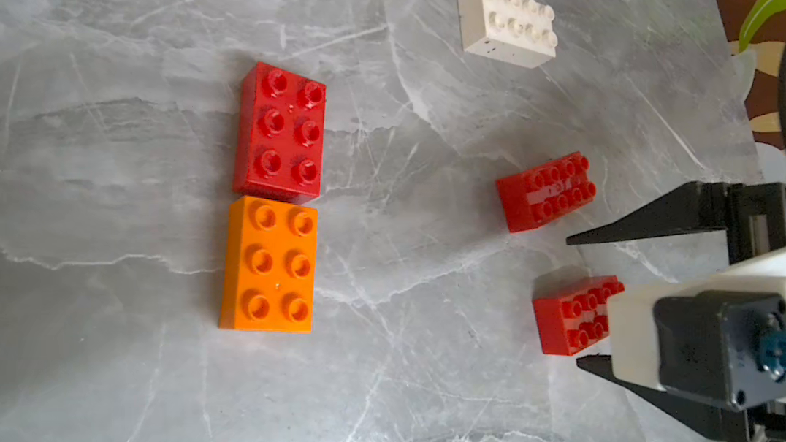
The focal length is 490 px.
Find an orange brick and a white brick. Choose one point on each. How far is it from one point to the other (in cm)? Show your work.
Orange brick: at (273, 229), depth ≈ 19.0 cm
White brick: at (507, 23), depth ≈ 29.2 cm
Offset across the image ≈ 16.6 cm
Depth offset = 29.2 - 19.0 = 10.2 cm
Total distance = √(offset across the image² + depth offset²) = √(16.6² + 10.2²) = 19.5 cm
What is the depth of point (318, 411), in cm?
21.5
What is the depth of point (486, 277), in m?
0.283
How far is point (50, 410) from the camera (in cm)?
16.3
